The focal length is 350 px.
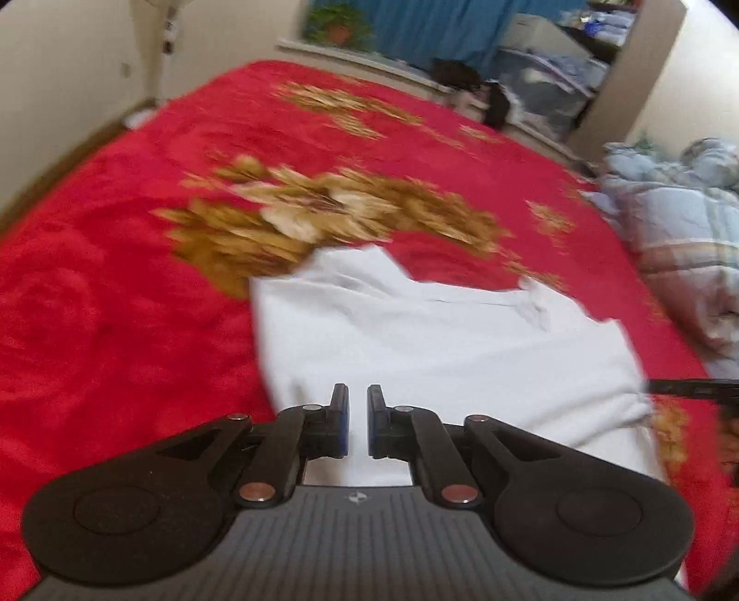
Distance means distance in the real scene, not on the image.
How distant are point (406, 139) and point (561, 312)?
0.554 metres

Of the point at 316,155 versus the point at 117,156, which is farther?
the point at 316,155

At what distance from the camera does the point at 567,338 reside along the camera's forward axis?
36.4cm

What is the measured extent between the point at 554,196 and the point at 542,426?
0.958 m

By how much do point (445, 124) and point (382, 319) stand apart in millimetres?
1042

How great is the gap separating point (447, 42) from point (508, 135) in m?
0.871

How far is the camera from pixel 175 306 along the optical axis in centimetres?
25.0

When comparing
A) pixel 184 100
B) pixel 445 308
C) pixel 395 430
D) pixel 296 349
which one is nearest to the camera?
pixel 395 430

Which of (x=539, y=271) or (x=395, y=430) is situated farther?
(x=539, y=271)

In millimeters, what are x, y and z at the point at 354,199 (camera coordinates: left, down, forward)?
(8, -152, 461)

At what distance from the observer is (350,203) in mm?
450

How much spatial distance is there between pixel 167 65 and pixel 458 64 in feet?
5.455

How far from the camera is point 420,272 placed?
0.389 m

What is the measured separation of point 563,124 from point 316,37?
66.15 inches

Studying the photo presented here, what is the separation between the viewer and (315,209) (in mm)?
413

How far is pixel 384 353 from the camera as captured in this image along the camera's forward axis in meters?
0.268

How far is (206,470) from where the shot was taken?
2.47 inches

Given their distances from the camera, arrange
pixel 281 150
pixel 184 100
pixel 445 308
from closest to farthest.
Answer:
pixel 445 308
pixel 281 150
pixel 184 100

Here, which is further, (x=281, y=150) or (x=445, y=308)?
(x=281, y=150)

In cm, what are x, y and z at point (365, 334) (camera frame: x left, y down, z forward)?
(-0.4, 2.0, 27.3)

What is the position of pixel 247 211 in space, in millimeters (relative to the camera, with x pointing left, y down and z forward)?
(128, -111, 366)

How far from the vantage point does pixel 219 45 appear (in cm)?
132.8

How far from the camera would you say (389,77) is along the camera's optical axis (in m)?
1.607
